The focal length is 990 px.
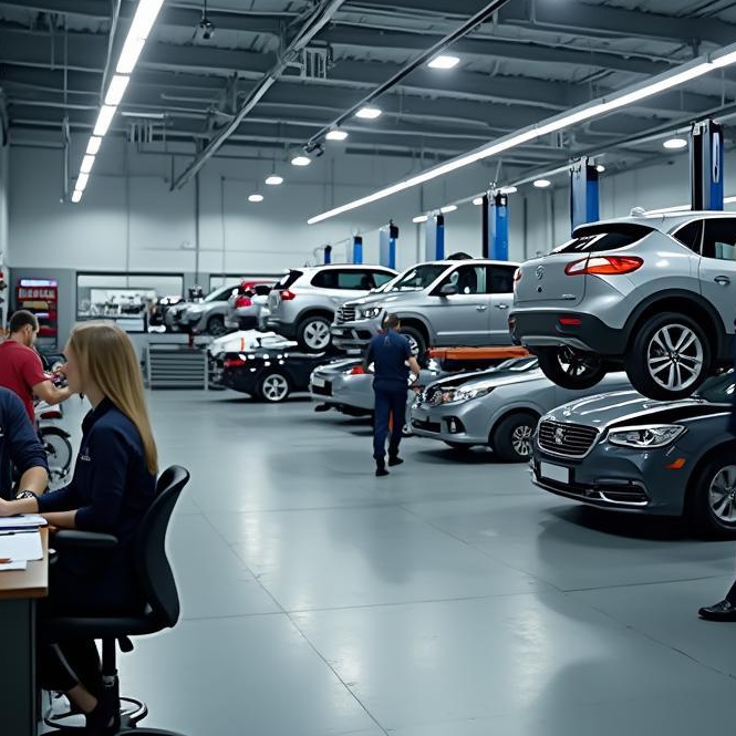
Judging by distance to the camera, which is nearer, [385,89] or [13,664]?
[13,664]

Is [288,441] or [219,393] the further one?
[219,393]

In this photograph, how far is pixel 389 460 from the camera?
10526 mm

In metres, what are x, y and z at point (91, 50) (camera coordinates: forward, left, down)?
(16.30, 4.66, -5.34)

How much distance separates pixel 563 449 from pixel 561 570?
4.54 ft

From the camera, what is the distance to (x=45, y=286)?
25258mm

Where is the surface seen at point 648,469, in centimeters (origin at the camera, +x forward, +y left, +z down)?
(649, -183, 66)

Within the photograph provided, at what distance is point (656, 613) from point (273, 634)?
1927mm

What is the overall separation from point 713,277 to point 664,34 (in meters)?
8.87

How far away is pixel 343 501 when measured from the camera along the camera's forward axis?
835 centimetres

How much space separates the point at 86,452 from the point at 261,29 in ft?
41.3

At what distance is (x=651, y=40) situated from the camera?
15962 millimetres

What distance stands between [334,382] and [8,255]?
14996mm

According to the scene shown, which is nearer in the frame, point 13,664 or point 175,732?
point 13,664

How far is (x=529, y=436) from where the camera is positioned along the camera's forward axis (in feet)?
34.3

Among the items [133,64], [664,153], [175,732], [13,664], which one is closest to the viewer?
[13,664]

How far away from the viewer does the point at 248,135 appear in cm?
2397

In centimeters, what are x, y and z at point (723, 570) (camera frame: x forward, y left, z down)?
(595, -211, 120)

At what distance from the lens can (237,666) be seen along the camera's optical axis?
4.36 meters

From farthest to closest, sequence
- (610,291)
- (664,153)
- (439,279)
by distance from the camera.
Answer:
(664,153) → (439,279) → (610,291)

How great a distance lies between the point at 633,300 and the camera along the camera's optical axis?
22.0ft

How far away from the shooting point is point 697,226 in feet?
23.1

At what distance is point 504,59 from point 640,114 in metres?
5.61
